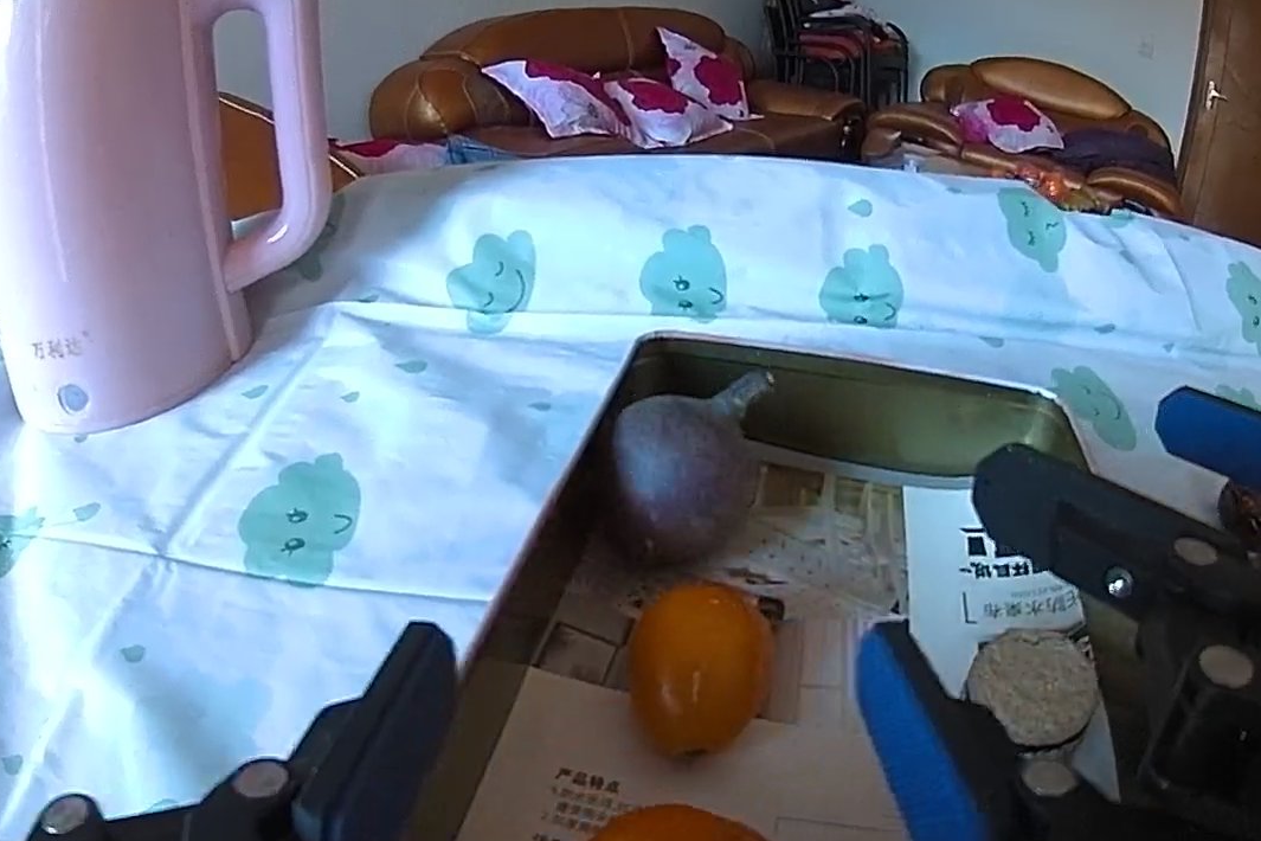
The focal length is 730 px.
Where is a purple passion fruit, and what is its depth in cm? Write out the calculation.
Location: (681, 486)
Endpoints: (666, 568), (692, 397)
Apparent size = sqrt((692 - 666)^2 + (568 - 397)^2) = 173 px
Physical size ≈ 5.0 cm
Depth = focal length * physical size / apparent size = 730 * 5.0 / 173 = 21.1 cm
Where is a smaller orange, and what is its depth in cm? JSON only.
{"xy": [701, 681], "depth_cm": 15.1}
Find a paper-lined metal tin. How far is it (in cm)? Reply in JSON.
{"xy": [841, 397], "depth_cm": 24.4}
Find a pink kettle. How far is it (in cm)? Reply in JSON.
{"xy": [130, 184], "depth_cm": 23.6}
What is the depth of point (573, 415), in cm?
28.4
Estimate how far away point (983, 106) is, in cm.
289.7
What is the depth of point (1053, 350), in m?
0.343
